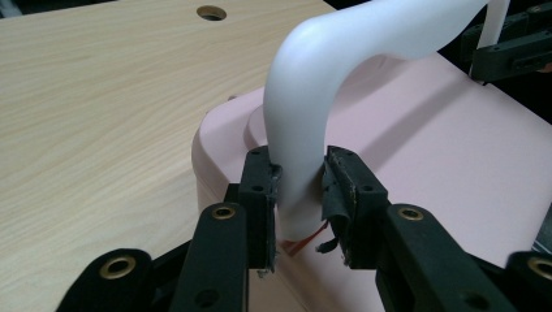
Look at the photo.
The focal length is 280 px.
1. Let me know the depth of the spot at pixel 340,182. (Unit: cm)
8.7 centimeters
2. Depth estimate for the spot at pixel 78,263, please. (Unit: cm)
22.0 centimeters
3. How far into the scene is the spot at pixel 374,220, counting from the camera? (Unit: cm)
7.6 centimeters
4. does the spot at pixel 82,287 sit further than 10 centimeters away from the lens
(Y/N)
N
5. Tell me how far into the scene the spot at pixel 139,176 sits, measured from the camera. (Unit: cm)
27.4 centimeters
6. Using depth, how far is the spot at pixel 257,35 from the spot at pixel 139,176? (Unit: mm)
305 millimeters
